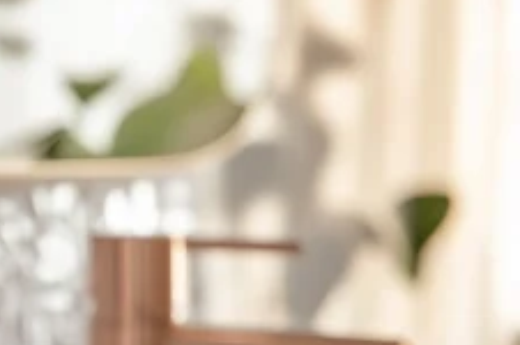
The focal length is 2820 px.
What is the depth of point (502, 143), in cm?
125.6
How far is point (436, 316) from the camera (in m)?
1.279
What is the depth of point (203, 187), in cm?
129.1
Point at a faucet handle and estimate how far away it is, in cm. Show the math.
Pixel: (240, 244)
Edge pixels: (173, 240), (300, 247)
Apparent size = sqrt((300 - 173)^2 + (247 - 240)^2) = 127 px
Physical size ≈ 4.9 cm
Depth = focal length * physical size / apparent size = 2820 * 4.9 / 127 = 108.8 cm
